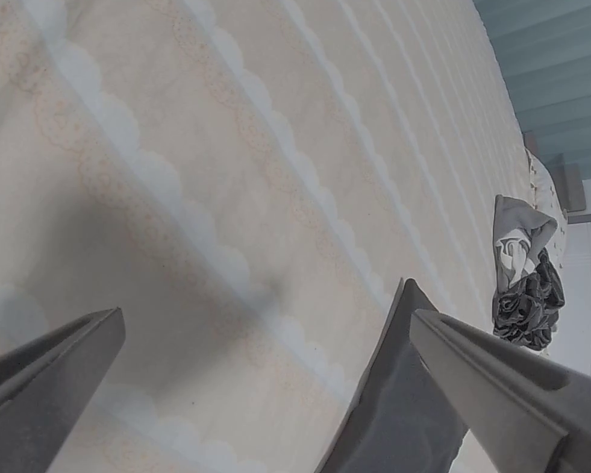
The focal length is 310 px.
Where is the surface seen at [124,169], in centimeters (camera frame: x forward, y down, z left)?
(11.4, -2.5, 6.9)

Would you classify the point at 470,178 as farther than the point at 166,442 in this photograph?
Yes

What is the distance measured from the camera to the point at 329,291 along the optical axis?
20.9 centimetres

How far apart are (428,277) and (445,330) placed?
0.832 ft

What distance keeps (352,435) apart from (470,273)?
316 mm

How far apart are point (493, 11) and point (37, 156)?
1641mm

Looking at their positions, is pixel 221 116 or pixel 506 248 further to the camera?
pixel 506 248

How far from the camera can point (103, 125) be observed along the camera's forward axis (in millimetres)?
106

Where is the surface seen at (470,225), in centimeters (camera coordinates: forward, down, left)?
(43.9, -0.7, -25.9)

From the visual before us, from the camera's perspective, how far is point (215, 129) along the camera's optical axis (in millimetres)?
145

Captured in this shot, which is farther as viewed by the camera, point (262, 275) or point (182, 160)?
point (262, 275)

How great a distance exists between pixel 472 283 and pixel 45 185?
499 millimetres

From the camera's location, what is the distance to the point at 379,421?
0.225 m

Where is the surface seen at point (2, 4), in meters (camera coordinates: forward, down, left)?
(0.066, -0.083, 0.113)

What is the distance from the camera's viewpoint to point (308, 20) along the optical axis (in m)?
0.195

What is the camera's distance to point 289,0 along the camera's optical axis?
0.593ft

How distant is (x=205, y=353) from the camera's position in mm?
143

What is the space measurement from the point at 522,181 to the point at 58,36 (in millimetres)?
1206

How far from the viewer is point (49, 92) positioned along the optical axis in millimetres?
88

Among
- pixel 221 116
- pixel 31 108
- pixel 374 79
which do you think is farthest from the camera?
pixel 374 79

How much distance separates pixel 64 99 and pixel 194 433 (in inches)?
6.23

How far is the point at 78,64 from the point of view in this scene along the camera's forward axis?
3.71 inches

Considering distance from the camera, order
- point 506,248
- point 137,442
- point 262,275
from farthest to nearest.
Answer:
point 506,248 > point 262,275 > point 137,442
